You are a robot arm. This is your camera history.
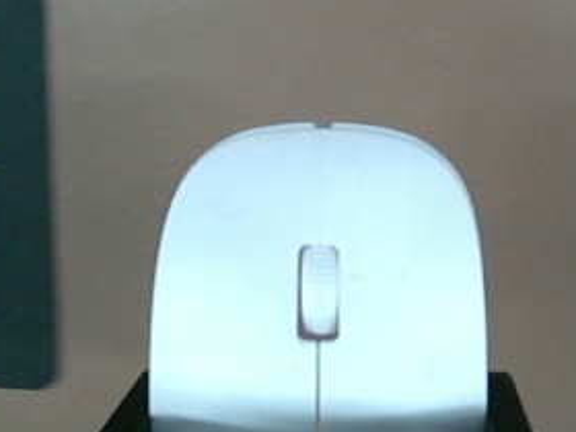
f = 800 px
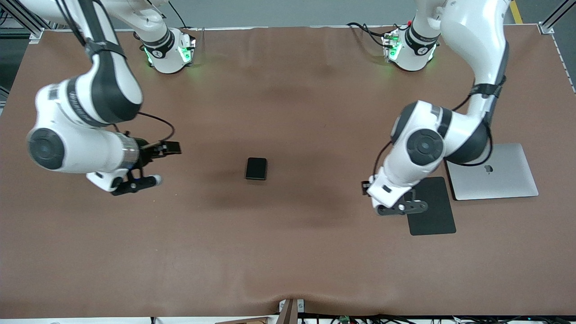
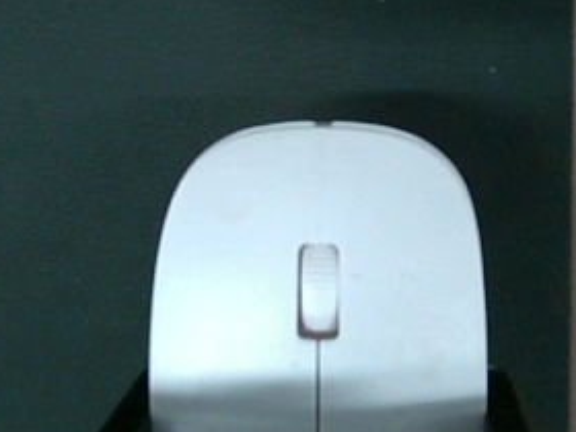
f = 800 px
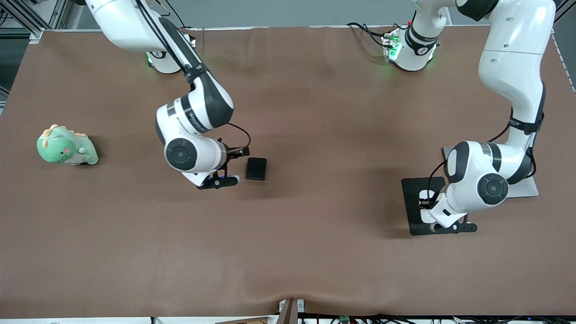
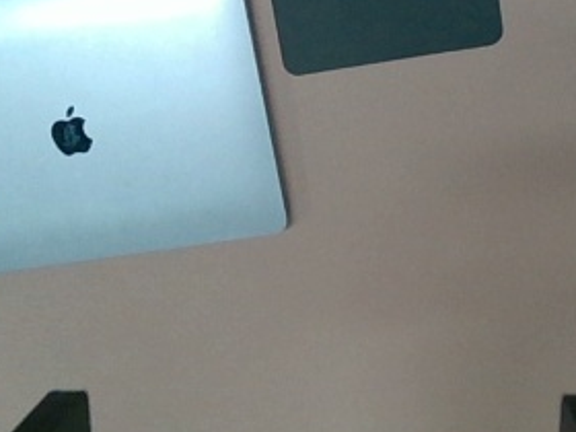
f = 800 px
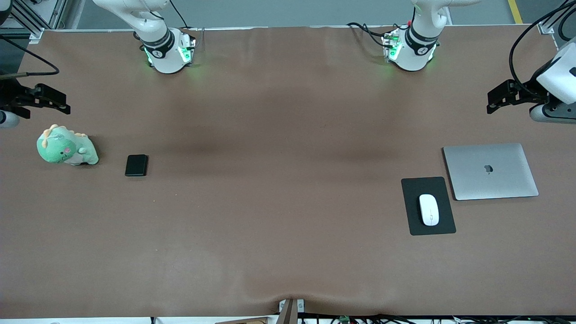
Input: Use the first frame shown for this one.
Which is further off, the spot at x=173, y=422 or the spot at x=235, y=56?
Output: The spot at x=235, y=56.
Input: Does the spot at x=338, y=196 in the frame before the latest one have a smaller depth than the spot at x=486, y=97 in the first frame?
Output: No.
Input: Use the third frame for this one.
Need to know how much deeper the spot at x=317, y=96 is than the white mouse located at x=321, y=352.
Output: 2.1 in.
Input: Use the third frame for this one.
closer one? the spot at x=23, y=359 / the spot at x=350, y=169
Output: The spot at x=350, y=169.
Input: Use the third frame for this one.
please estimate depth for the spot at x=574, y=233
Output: 7.5 in.
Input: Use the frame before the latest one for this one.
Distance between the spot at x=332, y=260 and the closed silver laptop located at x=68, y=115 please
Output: 9.1 in.
